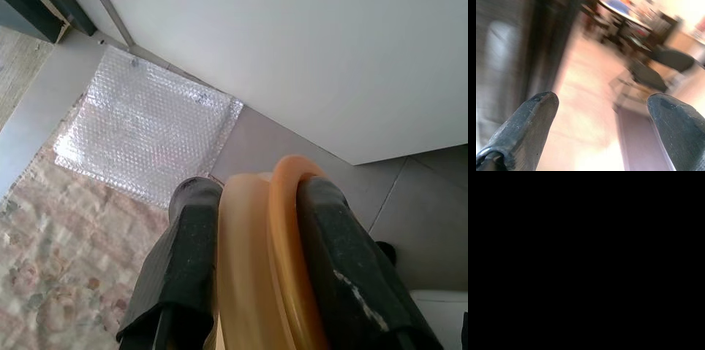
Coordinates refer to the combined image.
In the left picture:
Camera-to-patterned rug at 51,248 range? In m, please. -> The camera is 0.624 meters from the patterned rug at 51,248.
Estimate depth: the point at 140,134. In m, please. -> 0.629 meters, roughly.
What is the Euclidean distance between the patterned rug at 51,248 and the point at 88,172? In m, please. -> My estimate is 0.180 meters.
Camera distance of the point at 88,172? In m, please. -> Somewhere near 0.626 meters.
